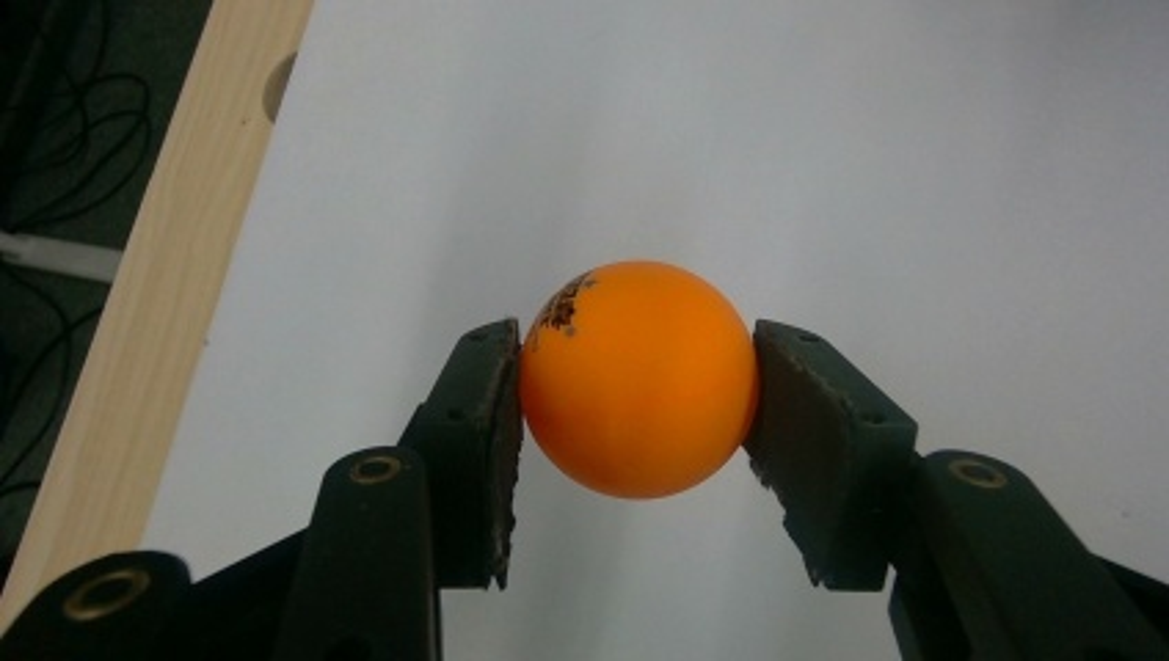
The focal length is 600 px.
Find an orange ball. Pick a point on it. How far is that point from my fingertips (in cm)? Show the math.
Where the fingertips would meet: pixel (635, 370), depth ~ 11.4 cm
Orange ball: pixel (638, 378), depth ~ 7.7 cm
Forward = object depth - fingertip depth = 7.7 - 11.4 = -3.7 cm
Right of the fingertips ~ -0.3 cm
Down from the fingertips ~ -0.1 cm
Total distance = sqrt(forward**2 + right**2 + down**2) = sqrt((-3.7)**2 + (-0.3)**2 + (-0.1)**2) = 3.7 cm
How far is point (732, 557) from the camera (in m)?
0.21
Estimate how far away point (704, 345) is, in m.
0.08
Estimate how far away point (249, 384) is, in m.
0.28
